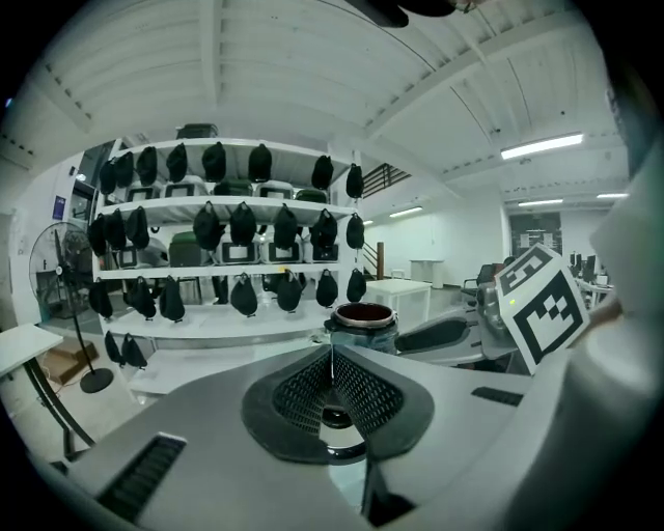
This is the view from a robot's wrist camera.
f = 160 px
[request] What's the distance from my viewpoint to the spot at column 411, row 232?
[a] 665.8 centimeters
[b] 459.7 centimeters
[reply] [b]
[request] What's the depth of the spot at column 370, row 207 in this frame?
[a] 531.1 centimeters
[b] 250.0 centimeters
[c] 117.7 centimeters
[reply] [a]
[request] What is the distance between the camera and the spot at column 217, row 179?
[a] 128.5 centimeters
[b] 76.7 centimeters
[reply] [b]
